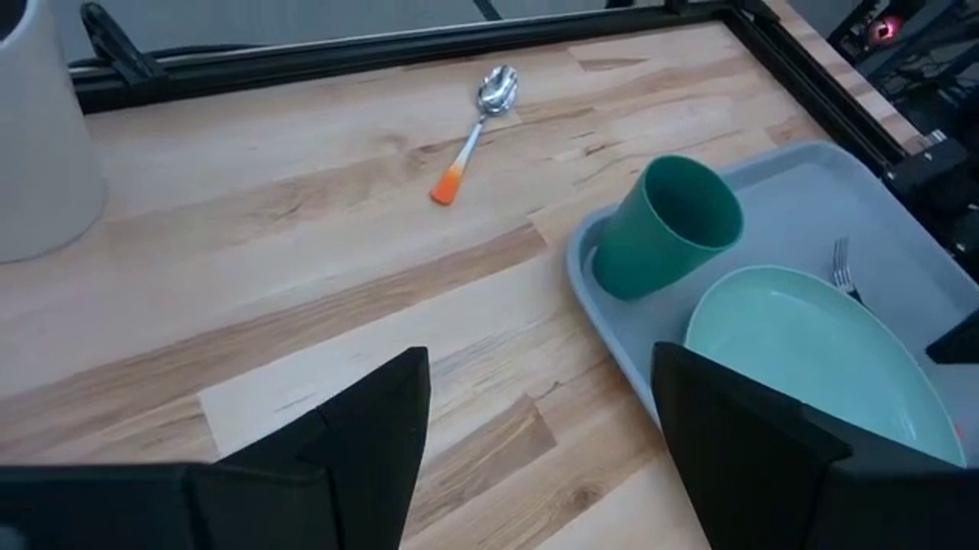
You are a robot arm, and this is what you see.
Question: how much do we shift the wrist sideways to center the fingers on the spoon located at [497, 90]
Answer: Compared with the fingertips, the spoon sits off to the side by 0.008 metres to the left.

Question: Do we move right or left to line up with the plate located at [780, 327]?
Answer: To grasp the plate, the jaws have to slide right.

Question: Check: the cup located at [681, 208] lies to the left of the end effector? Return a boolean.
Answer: false

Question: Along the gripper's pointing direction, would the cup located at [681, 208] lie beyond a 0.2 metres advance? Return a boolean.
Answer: true

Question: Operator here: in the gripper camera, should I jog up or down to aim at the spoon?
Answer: From the wrist cam's viewpoint, getting the tool on the spoon means going up.

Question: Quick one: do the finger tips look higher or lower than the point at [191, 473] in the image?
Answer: In the image, the finger tips appear higher than the point at [191, 473].

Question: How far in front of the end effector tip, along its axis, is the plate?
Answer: Along where the gripper points, the separation between its tips and the plate is 0.298 metres.

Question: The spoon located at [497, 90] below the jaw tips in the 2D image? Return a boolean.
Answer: False.

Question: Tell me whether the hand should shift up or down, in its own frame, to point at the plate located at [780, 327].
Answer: For pointing at the plate located at [780, 327], the required vertical shift in the gripper frame is down.

